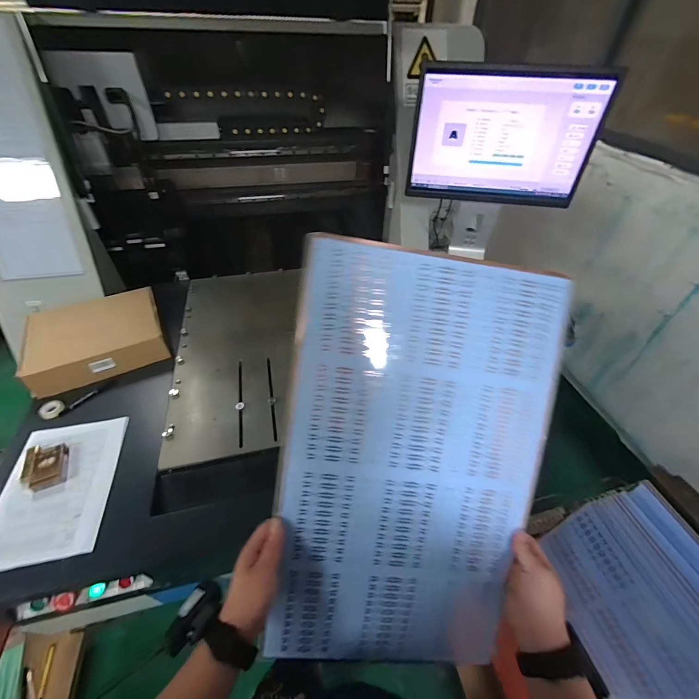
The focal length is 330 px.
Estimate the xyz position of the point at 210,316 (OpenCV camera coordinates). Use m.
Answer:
(-0.446, -0.104, 1.066)

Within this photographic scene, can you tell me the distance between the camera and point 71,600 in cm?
64.1

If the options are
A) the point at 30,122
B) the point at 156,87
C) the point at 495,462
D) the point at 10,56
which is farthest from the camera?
the point at 156,87

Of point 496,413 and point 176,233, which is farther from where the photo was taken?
point 176,233

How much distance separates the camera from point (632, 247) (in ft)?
4.747

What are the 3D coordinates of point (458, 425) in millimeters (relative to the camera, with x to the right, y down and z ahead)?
(145, 101, 444)

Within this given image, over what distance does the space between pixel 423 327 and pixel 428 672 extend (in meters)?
1.289

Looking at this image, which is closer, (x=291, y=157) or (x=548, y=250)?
(x=291, y=157)

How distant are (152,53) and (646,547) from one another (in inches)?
70.26

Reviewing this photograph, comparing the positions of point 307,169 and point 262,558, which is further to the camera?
point 307,169

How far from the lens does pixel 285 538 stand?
44.3 centimetres

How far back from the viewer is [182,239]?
61.48 inches

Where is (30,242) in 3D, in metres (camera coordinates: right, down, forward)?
(-0.949, -0.320, 0.992)

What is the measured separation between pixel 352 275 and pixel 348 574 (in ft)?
1.325

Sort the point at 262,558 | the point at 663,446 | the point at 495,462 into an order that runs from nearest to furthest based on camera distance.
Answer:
the point at 262,558 < the point at 495,462 < the point at 663,446

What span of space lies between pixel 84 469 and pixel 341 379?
0.681 meters

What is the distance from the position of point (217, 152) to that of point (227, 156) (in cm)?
3.9

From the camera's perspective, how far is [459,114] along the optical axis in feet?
2.665

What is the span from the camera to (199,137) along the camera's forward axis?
4.078 ft

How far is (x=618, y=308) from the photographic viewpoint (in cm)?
156.6

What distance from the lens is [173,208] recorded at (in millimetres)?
1505

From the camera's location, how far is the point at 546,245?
5.939 feet

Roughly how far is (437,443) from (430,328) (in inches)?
6.03
